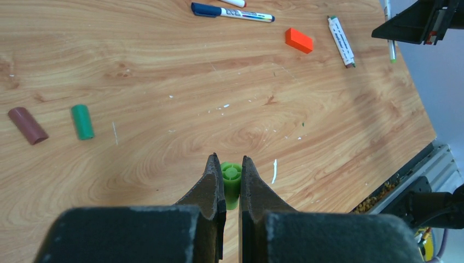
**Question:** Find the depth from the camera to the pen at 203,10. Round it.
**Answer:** approx. 31 cm

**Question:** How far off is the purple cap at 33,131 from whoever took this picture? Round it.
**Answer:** approx. 19 cm

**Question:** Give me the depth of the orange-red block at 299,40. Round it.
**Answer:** approx. 39 cm

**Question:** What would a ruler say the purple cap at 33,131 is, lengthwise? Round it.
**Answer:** approx. 3 cm

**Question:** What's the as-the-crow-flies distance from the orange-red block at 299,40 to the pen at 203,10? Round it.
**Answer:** approx. 17 cm

